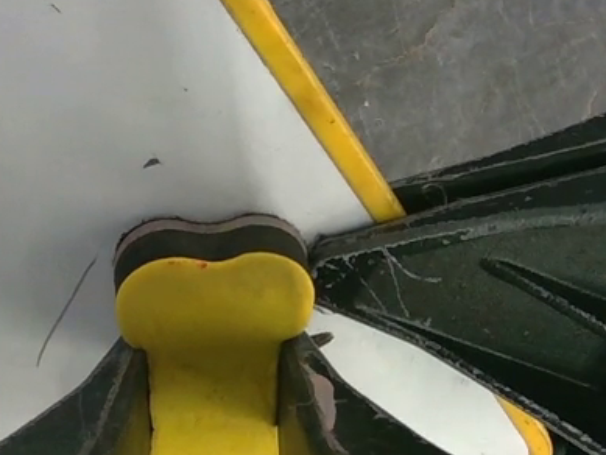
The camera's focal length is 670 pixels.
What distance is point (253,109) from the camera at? Approximately 12.2 centimeters.
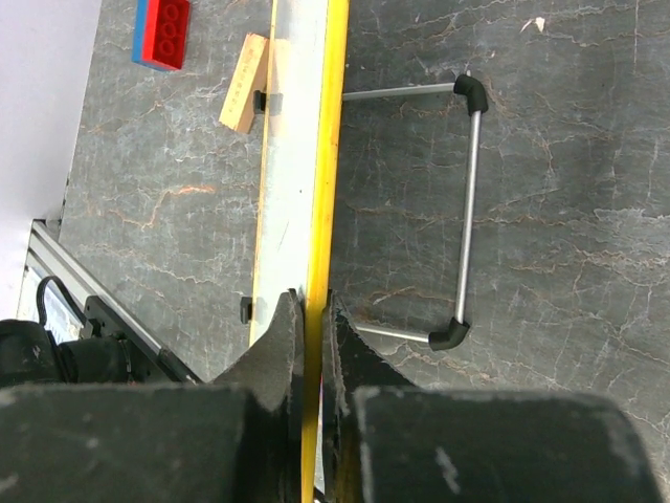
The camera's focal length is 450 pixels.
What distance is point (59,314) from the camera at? Approximately 58.0 centimeters.
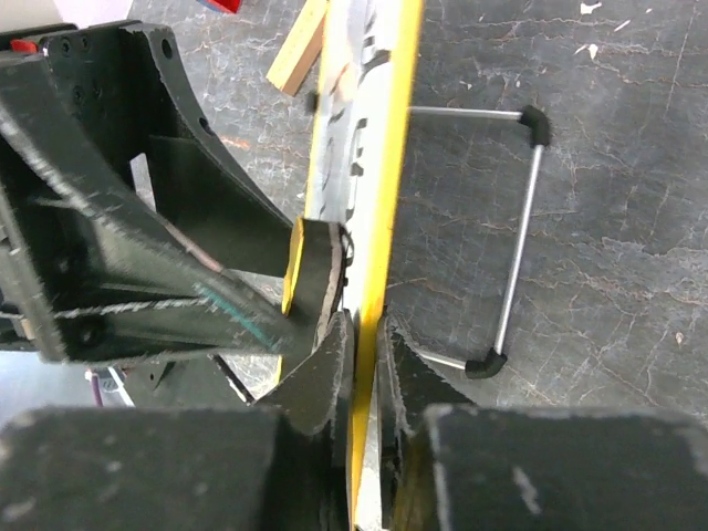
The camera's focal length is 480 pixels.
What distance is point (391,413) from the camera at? Approximately 7.6 centimeters.
